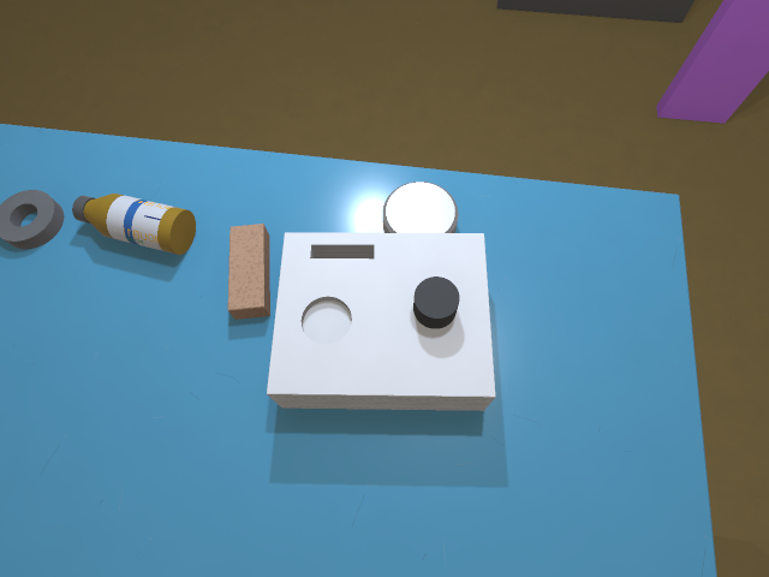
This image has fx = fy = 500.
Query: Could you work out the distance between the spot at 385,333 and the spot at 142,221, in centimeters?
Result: ~29.8 centimetres
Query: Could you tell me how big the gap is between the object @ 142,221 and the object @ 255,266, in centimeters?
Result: ~5.0 centimetres
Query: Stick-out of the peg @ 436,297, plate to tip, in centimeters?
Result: ~2.8 centimetres
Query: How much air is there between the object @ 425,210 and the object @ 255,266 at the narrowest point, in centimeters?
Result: ~13.4 centimetres
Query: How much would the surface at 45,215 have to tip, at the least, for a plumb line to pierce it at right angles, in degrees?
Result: ~1 deg
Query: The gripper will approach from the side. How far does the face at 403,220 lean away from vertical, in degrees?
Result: ~90 deg
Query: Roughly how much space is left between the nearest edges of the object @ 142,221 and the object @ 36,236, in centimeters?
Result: ~3.5 centimetres
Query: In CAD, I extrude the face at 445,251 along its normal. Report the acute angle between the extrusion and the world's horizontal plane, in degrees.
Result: ~90 deg
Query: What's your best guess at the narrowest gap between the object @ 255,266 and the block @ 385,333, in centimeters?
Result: ~2.3 centimetres
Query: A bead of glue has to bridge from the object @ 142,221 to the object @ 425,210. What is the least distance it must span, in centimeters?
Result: ~21.8 centimetres
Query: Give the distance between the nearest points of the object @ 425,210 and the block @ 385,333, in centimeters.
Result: ~0.4 centimetres
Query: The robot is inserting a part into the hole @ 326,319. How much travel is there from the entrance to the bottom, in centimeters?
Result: ~1.0 centimetres
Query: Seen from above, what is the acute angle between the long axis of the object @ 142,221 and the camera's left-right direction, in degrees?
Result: ~15 deg
